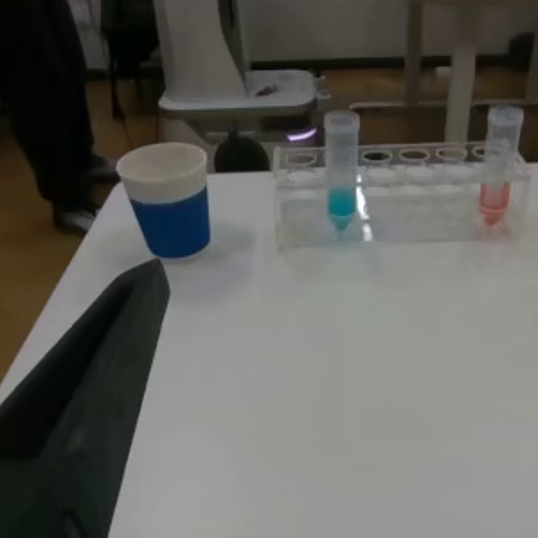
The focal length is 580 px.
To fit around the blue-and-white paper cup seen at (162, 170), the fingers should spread 0.062 metres.
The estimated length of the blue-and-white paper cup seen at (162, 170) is 0.102 metres.
